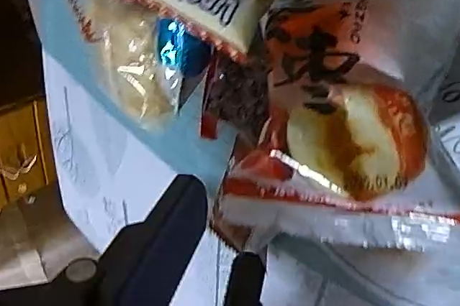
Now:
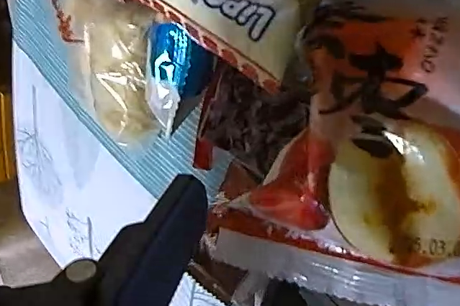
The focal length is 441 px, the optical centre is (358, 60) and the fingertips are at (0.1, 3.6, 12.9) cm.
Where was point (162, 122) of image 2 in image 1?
[172, 101]
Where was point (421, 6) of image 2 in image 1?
out of view
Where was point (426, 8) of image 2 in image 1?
out of view
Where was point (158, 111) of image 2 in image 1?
[168, 92]
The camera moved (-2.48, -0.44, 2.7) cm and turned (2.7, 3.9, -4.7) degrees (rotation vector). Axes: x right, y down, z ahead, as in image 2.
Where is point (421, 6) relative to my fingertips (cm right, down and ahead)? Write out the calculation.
In image 1: out of view, so can't triangulate
Depth: about 11.2 cm
Right of the camera = (x - centre x) * depth / focal length = (421 - 358) * 11.2 / 441 = 1.6 cm
Down from the camera = (y - centre y) * depth / focal length = (6 - 60) * 11.2 / 441 = -1.4 cm
From the fingertips = (right, down, depth) - fingertips = (1.6, -1.4, 11.2) - (0.1, 3.6, 12.9) = (1.5, -5.0, -1.7) cm
Would closing now pinch that exact spot? no
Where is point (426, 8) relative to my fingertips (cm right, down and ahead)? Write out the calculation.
In image 1: out of view, so can't triangulate
Depth: about 11.1 cm
Right of the camera = (x - centre x) * depth / focal length = (426 - 358) * 11.1 / 441 = 1.7 cm
Down from the camera = (y - centre y) * depth / focal length = (8 - 60) * 11.1 / 441 = -1.3 cm
From the fingertips = (right, down, depth) - fingertips = (1.7, -1.3, 11.1) - (0.1, 3.6, 12.9) = (1.6, -4.9, -1.8) cm
Would closing now pinch that exact spot? no
